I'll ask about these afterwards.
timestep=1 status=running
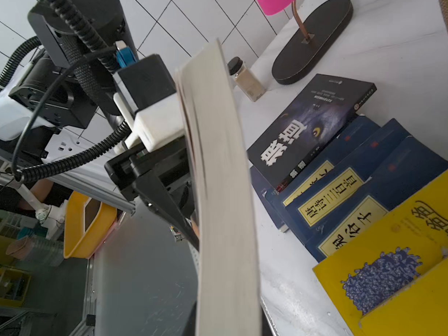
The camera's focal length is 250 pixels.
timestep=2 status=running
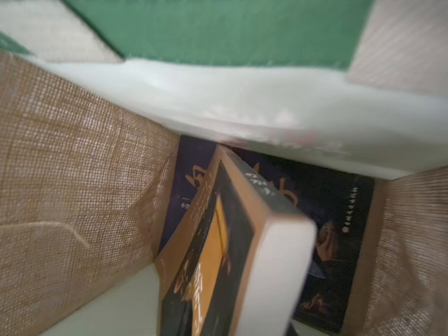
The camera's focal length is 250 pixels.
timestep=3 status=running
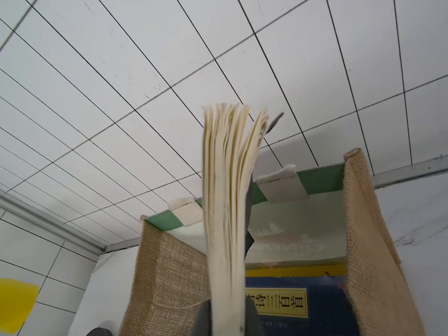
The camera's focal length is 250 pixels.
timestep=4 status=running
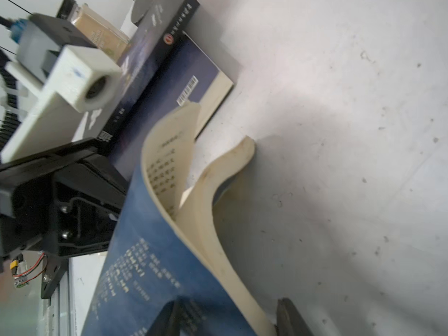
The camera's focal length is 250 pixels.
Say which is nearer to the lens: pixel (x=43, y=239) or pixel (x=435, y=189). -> Looking at pixel (x=43, y=239) and pixel (x=435, y=189), what sits nearer the lens is pixel (x=435, y=189).
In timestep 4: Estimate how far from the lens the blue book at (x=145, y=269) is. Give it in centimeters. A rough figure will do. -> The z-distance from the camera to the blue book at (x=145, y=269) is 9 cm.
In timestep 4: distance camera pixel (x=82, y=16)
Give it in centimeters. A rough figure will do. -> The camera is separated from pixel (x=82, y=16) by 40 cm.
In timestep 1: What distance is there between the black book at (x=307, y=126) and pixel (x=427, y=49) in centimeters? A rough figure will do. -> In the real scene, the black book at (x=307, y=126) and pixel (x=427, y=49) are separated by 21 cm, point to point.
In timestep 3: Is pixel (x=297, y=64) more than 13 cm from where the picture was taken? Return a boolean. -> True
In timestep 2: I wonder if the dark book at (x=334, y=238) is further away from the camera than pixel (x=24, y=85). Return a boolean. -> True
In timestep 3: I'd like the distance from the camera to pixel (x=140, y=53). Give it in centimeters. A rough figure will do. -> Relative to the camera, pixel (x=140, y=53) sits at a depth of 33 cm.
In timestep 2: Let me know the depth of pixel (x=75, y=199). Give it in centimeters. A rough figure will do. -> In camera coordinates, pixel (x=75, y=199) has a depth of 17 cm.
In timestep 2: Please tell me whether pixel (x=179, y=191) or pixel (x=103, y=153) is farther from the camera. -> Looking at pixel (x=179, y=191) and pixel (x=103, y=153), the one further back is pixel (x=179, y=191).
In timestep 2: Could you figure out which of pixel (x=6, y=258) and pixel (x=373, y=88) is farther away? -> Out of pixel (x=6, y=258) and pixel (x=373, y=88), the one further from the camera is pixel (x=6, y=258).
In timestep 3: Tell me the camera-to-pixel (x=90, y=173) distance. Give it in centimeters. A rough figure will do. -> The depth of pixel (x=90, y=173) is 54 cm.
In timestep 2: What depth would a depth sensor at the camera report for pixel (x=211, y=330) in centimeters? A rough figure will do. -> Measured from the camera, pixel (x=211, y=330) is 7 cm away.
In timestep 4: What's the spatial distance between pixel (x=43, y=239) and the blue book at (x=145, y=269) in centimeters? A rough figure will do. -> The Euclidean distance from pixel (x=43, y=239) to the blue book at (x=145, y=269) measures 13 cm.
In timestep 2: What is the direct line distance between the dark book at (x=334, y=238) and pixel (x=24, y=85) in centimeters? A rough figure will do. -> The actual distance between the dark book at (x=334, y=238) and pixel (x=24, y=85) is close to 26 cm.
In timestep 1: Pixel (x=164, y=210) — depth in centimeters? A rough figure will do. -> The camera is separated from pixel (x=164, y=210) by 20 cm.
